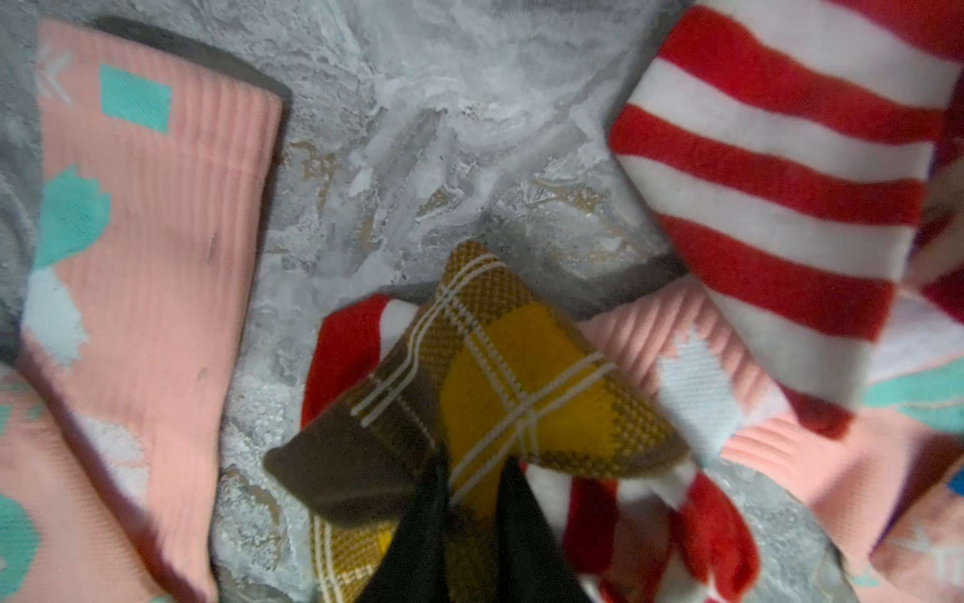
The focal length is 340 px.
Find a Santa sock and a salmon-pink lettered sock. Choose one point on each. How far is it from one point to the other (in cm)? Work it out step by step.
Santa sock: pixel (774, 134), depth ≈ 10.1 cm
Salmon-pink lettered sock: pixel (158, 134), depth ≈ 11.1 cm
Difference in the image plane ≈ 19.5 cm
Depth difference = 11.1 - 10.1 = 1.0 cm
Distance = √(difference in the image plane² + depth difference²) = √(19.5² + 1.0²) = 19.5 cm
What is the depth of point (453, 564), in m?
0.07
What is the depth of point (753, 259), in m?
0.09
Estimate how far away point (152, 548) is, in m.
0.13
